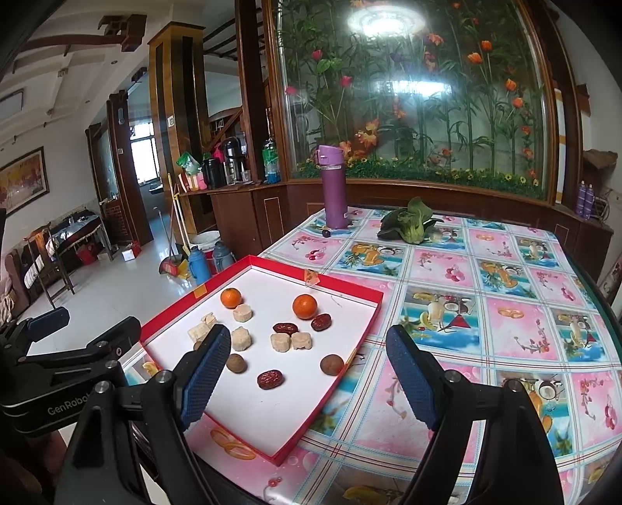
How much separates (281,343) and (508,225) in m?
0.682

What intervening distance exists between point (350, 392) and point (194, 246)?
172.8 centimetres

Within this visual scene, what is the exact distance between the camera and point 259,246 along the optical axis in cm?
169.7

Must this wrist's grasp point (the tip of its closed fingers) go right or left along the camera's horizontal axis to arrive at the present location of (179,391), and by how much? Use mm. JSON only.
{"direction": "left", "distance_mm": 46}

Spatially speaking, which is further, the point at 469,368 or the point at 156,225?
the point at 156,225

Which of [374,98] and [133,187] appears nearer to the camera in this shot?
[374,98]

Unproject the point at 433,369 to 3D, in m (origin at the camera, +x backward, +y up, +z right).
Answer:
(-0.076, -0.041, 0.048)

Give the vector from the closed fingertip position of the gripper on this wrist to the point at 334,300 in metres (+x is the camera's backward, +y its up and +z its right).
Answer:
(-0.230, -0.021, 0.039)

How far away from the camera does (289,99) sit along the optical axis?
131.9 centimetres

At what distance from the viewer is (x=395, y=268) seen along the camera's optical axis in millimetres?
431

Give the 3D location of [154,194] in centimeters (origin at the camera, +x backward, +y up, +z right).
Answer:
(-364.1, 127.0, -283.2)

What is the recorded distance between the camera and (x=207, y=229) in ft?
7.050

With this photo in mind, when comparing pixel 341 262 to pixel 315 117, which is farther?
pixel 315 117

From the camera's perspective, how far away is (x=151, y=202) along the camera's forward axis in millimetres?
3558

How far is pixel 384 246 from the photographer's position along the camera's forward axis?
51.4cm

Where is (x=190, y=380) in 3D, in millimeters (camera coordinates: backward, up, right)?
(-71, -43, -42)

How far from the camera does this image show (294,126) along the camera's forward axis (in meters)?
1.414

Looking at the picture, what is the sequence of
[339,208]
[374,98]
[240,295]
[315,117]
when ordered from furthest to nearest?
[315,117] > [374,98] > [339,208] > [240,295]

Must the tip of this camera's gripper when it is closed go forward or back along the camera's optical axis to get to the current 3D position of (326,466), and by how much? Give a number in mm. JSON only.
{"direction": "forward", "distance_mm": 22}

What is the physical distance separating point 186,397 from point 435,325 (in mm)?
316

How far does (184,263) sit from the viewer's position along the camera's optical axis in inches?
82.56

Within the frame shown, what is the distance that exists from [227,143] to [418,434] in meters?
2.017

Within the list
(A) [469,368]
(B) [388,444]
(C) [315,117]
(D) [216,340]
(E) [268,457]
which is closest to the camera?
(D) [216,340]

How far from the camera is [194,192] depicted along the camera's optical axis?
1.734 metres

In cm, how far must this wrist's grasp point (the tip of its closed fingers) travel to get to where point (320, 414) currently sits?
13.7

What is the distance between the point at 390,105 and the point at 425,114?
0.214 m

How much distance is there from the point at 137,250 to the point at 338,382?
342.6 centimetres
